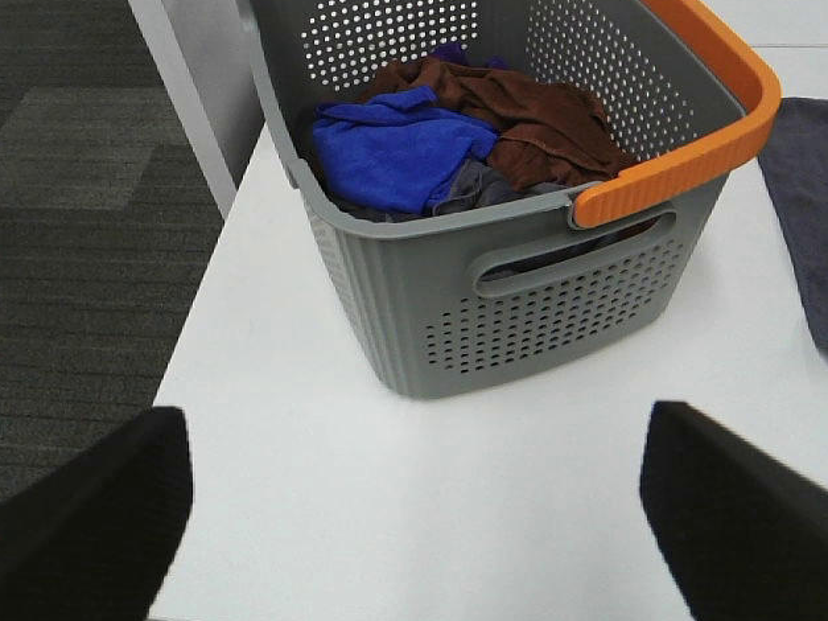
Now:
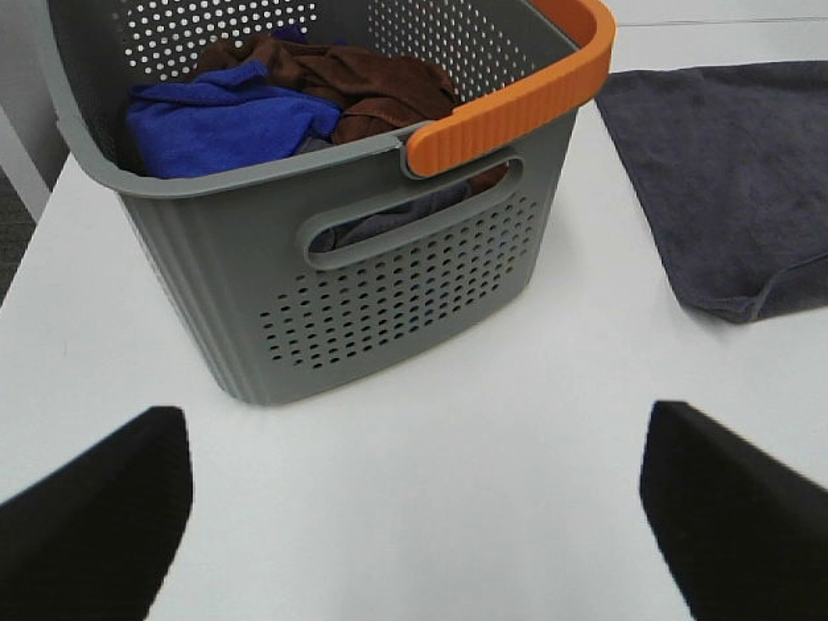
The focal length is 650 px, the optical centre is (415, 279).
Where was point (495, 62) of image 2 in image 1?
[653, 101]
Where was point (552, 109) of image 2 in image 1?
[711, 170]
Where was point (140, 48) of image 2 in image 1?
[321, 63]
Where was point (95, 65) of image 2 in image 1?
[286, 81]
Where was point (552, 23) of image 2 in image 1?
[717, 77]
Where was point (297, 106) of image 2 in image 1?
[459, 129]
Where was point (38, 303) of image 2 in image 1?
[230, 285]
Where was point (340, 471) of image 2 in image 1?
[476, 464]
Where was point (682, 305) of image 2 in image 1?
[818, 348]
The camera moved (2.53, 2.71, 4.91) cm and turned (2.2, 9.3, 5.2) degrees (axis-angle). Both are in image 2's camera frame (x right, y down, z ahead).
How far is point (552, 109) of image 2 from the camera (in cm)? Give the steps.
Match in image 1: (711, 170)
Lens distortion: small
With the camera's turn undone = (711, 170) rotated by (-2.2, -9.3, -5.2) degrees = (581, 181)
Parallax in y = 181 - 109 = 72 px
Pixels from centre = 181 - 279 = -98 px
Depth = (focal length · move down - pixels from centre · move ahead) / parallax = (650 · 2.71 - (-98) · 4.91) / 72 = (1761.5 - (-481.18)) / 72 = 2242.68 / 72 = 31.1 cm
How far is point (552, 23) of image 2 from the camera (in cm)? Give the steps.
Match in image 1: (717, 77)
Lens distortion: small
With the camera's turn undone = (717, 77) rotated by (-2.2, -9.3, -5.2) degrees = (578, 94)
Parallax in y = 94 - 23 = 71 px
Pixels from centre = 94 - 279 = -185 px
Depth = (focal length · move down - pixels from centre · move ahead) / parallax = (650 · 2.71 - (-185) · 4.91) / 71 = (1761.5 - (-908.35)) / 71 = 2669.85 / 71 = 37.6 cm
